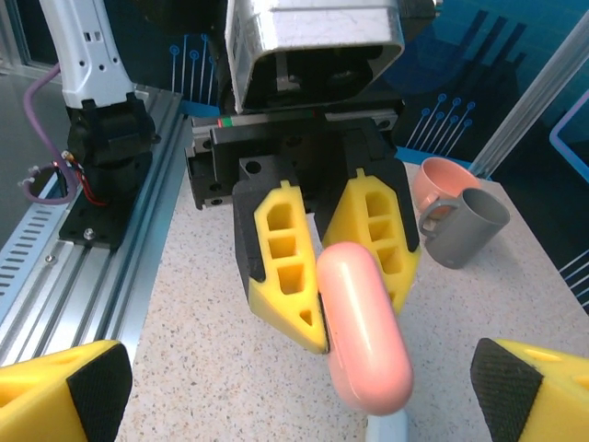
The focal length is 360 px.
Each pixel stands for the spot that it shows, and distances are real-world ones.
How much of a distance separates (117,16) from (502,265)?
0.820 meters

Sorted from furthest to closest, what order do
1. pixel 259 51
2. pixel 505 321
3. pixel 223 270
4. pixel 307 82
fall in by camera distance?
1. pixel 505 321
2. pixel 223 270
3. pixel 307 82
4. pixel 259 51

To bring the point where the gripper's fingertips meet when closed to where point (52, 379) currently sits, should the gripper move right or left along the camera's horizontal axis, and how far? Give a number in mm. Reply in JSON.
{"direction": "left", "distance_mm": 48}

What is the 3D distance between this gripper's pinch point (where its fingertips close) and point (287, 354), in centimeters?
34.6

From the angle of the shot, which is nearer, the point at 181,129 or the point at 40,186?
the point at 40,186

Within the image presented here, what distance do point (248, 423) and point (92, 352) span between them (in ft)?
1.061

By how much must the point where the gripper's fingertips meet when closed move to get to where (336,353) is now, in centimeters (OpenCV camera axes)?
(1.3, 1.0, 3.1)

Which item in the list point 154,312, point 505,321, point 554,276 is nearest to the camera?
point 154,312

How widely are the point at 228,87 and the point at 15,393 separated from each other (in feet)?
0.486

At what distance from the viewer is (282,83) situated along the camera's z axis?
11.5 centimetres

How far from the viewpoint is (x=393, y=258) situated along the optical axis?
14.7 centimetres

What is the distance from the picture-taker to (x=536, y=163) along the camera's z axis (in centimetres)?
77.5

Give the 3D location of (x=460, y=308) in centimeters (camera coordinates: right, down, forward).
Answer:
(24.9, 12.7, 54.1)

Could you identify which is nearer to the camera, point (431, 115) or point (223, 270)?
point (223, 270)

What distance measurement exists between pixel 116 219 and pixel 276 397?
0.301 m

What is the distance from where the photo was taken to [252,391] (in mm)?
379

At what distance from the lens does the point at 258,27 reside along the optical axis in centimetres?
8.7

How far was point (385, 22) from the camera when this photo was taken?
0.092 m

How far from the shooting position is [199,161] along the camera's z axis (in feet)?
0.535

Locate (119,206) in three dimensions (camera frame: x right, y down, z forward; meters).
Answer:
(-0.239, -0.024, 0.486)

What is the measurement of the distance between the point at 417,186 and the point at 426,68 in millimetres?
268

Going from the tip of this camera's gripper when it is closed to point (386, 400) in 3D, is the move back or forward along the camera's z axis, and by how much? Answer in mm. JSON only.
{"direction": "forward", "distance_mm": 19}

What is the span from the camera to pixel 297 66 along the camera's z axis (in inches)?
4.06

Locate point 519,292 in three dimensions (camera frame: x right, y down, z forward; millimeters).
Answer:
(379, 115, 605)

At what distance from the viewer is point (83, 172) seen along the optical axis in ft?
1.442

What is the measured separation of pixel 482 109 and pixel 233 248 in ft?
2.168

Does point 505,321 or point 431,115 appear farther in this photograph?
point 431,115
